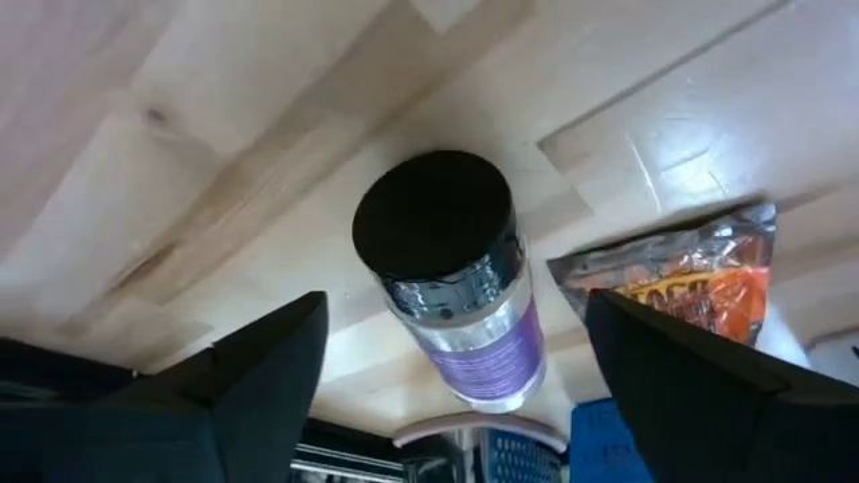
is it lined up with the crumpled orange packet located at (685, 281) within 4 centimeters or not
Write 1 for yes and 0 for no.
0
how far till the fingertips are even with the crumpled orange packet located at (685, 281)
Answer in cm.
6.3
Using the camera on my hand, how far up or down is the purple-labelled jar located at (450, 274) from where I point, in cm? Count up as positive.
+1.1
